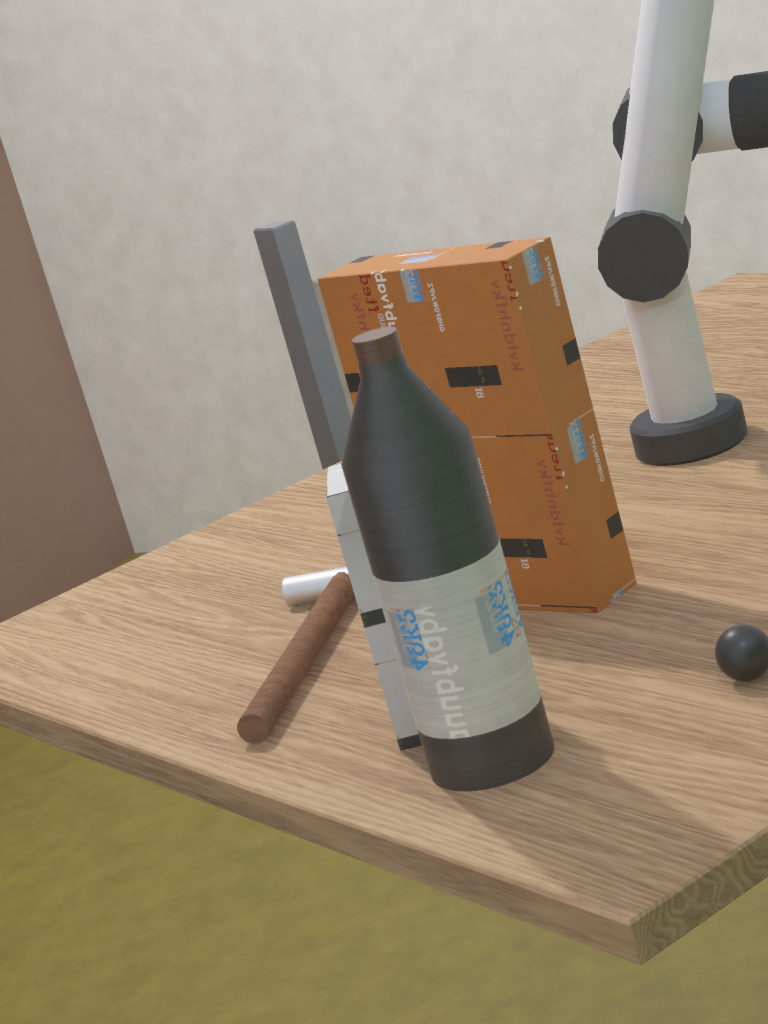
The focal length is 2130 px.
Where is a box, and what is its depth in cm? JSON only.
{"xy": [508, 399], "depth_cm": 164.7}
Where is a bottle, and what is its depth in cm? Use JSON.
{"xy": [441, 577], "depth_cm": 138.3}
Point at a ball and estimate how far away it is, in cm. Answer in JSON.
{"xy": [742, 652], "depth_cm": 145.8}
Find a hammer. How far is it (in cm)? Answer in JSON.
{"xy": [300, 648], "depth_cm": 171.4}
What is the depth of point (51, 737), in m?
1.80
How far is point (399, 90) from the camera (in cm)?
443.6
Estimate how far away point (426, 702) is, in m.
1.42
